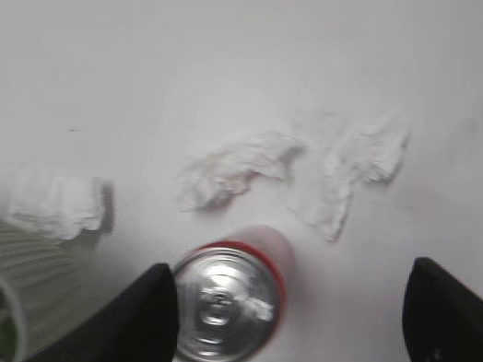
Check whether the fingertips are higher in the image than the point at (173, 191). no
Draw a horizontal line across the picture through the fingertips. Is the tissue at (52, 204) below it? no
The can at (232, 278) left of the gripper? yes
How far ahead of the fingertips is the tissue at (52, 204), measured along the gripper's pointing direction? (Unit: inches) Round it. 8
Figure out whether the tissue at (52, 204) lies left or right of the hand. left
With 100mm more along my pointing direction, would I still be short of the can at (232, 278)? no
